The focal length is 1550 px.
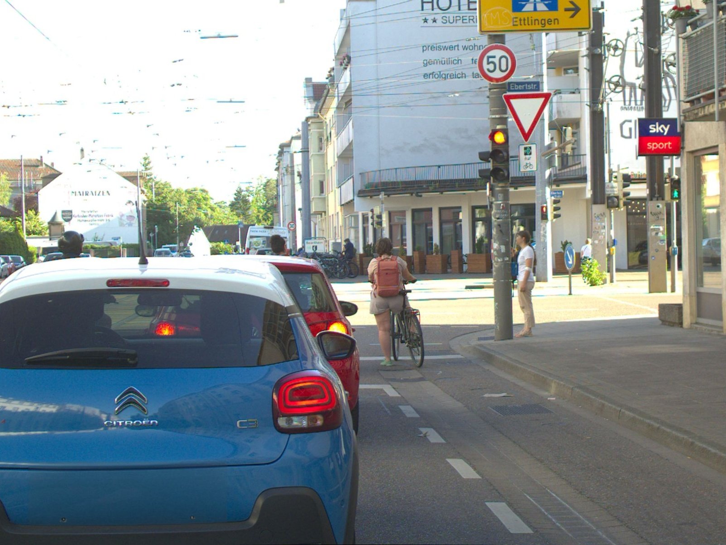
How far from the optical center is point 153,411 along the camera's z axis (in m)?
5.58

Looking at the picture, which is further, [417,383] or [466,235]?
[466,235]

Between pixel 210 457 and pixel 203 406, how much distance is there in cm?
18

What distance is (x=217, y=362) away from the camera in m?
5.76

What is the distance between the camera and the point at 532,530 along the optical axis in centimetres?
851

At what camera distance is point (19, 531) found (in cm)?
548

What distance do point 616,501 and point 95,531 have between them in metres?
4.59

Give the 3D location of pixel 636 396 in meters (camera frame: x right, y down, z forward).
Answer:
(2.50, 1.13, 14.20)

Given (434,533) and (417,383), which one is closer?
(434,533)

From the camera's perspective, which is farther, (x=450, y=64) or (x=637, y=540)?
(x=450, y=64)

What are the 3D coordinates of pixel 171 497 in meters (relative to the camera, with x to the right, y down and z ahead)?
(-0.68, 0.80, 5.54)

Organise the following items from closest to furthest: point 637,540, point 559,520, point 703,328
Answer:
point 637,540 → point 559,520 → point 703,328

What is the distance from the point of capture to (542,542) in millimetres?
8191

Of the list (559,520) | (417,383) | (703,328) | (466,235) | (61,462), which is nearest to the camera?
(61,462)

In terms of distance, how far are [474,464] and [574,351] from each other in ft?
29.7

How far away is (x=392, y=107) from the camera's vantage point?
7405 centimetres

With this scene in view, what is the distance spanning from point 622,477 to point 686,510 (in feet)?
4.64

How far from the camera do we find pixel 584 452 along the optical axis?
11614mm

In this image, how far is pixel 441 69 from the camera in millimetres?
73960

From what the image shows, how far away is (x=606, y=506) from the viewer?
30.4ft

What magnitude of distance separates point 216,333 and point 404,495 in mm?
4098

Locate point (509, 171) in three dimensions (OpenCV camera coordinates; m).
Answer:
(7.01, -4.79, 74.29)

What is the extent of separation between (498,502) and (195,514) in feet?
13.8
